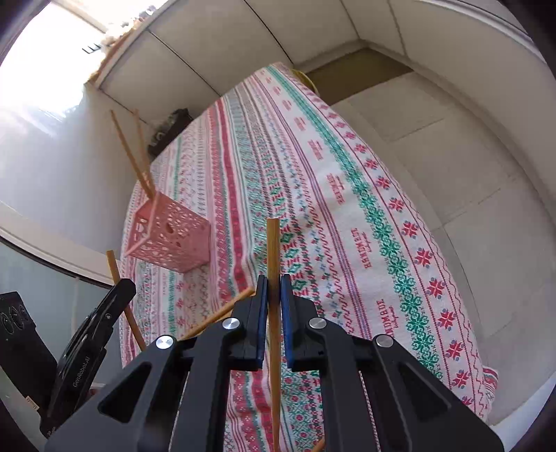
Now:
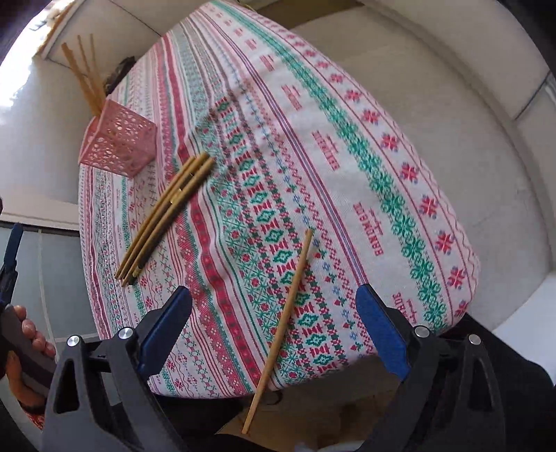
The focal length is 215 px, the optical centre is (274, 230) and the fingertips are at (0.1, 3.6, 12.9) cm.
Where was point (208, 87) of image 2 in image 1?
[268, 199]
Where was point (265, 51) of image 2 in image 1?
[333, 167]
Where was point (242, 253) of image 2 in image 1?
[291, 394]
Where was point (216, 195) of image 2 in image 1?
[271, 340]
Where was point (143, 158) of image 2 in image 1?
[195, 261]
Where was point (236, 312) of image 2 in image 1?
[277, 432]
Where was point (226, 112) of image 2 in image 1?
[289, 245]
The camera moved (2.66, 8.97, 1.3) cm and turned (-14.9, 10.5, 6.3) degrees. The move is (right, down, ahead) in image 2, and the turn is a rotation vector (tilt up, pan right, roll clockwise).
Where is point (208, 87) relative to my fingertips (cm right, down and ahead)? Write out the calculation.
Match in image 1: (268, 199)
Lens distortion: too large to triangulate
Depth ≈ 23.0 cm
Right of the camera ≈ -8.7 cm
Down from the camera ≈ -19.1 cm
Offset = (right, down, depth) - fingertips = (-8.7, -19.1, 23.0) - (0.1, 3.6, 12.9) = (-8.8, -22.7, 10.1) cm
Would closing now pinch that exact spot? no
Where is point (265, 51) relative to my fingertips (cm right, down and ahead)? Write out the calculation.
Match in image 1: (333, 167)
Lens distortion: too large to triangulate
Depth ≈ 19.8 cm
Right of the camera ≈ -1.1 cm
Down from the camera ≈ -22.4 cm
Offset = (right, down, depth) - fingertips = (-1.1, -22.4, 19.8) - (0.1, 3.6, 12.9) = (-1.2, -26.0, 6.9) cm
Would closing now pinch that exact spot? no
